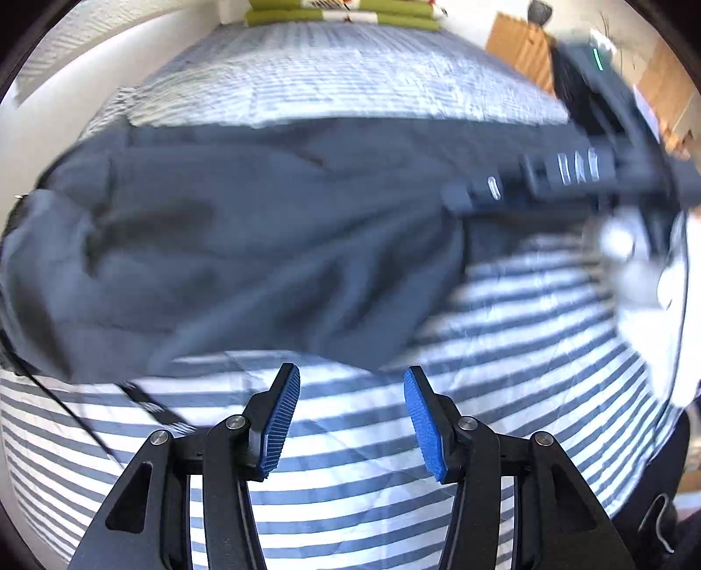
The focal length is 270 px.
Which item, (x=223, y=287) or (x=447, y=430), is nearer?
(x=447, y=430)

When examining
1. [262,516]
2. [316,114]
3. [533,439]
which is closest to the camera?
[533,439]

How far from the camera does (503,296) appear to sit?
0.200 meters

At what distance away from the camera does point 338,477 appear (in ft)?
0.464

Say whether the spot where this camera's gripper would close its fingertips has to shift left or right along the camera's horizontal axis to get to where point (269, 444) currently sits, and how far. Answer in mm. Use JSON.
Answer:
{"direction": "left", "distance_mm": 25}

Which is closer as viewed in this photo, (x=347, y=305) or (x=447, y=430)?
(x=447, y=430)

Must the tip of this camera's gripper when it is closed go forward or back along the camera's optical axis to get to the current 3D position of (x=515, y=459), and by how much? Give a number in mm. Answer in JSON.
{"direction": "back", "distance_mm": 72}

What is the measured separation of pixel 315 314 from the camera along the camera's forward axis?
18.0cm

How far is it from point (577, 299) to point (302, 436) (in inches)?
11.20

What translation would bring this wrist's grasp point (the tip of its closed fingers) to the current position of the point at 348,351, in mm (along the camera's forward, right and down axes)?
(42, -1, 1)

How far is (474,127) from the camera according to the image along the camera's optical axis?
0.304m

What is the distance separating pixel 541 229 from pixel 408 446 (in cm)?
25.7

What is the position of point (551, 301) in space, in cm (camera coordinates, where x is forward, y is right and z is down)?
(20.3, 19.1, 0.4)

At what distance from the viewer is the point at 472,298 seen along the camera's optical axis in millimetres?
197

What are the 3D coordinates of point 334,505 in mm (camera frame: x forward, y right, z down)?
(133, -10, 132)

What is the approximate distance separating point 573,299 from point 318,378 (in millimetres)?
256

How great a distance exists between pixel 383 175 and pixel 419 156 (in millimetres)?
56

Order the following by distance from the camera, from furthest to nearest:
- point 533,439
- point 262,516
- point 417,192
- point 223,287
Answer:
point 417,192
point 223,287
point 262,516
point 533,439

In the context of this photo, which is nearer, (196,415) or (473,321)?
(196,415)

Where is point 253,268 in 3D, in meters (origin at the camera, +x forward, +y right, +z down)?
(0.185, -0.070, -0.020)

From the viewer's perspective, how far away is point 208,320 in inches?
6.66

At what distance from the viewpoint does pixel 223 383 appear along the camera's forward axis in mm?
159

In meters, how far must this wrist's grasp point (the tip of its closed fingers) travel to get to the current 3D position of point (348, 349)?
0.042

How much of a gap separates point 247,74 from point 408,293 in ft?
1.659

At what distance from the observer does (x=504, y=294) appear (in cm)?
20.1

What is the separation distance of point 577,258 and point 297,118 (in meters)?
0.376

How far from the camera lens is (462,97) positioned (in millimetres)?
361
